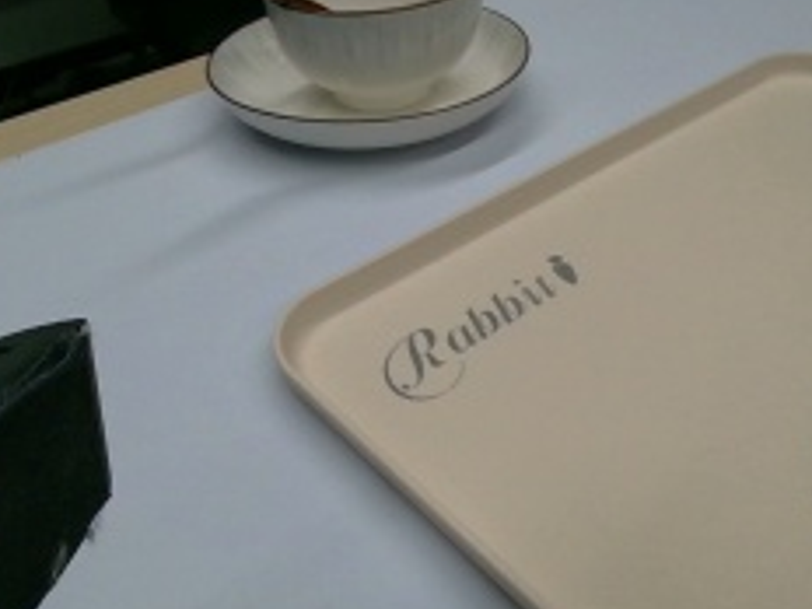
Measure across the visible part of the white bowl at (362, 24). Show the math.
Actual size ~ 10.3 cm
Endpoints: (271, 24), (477, 24)
Apparent size = 477 - 271 = 206 px
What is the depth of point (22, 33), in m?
1.51
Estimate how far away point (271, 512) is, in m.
0.23
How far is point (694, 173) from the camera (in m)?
0.37
